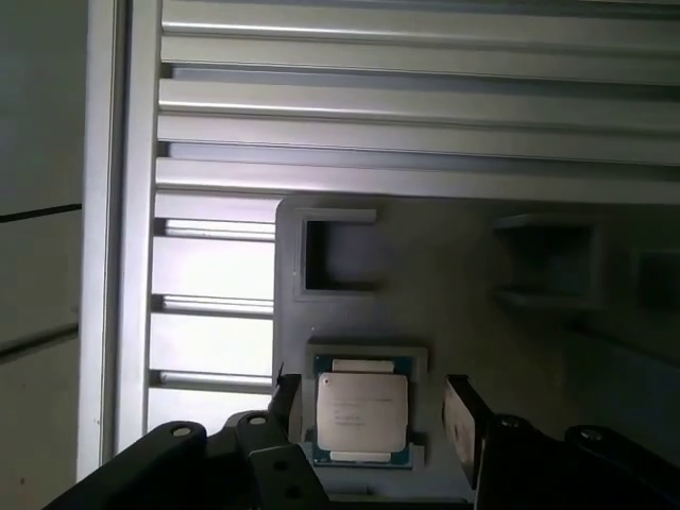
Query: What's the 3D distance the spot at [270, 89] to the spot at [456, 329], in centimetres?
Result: 15.2 cm
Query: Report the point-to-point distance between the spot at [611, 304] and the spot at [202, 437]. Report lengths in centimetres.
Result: 20.0 cm
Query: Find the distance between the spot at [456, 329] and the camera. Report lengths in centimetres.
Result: 20.8 cm
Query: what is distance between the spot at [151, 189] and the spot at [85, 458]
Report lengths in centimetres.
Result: 14.5 cm
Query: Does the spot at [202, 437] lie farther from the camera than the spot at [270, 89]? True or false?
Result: False
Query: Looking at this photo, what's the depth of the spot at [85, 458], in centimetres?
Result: 21.8 cm
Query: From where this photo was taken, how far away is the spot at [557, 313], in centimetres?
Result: 20.7 cm
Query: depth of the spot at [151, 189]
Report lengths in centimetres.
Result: 21.4 cm
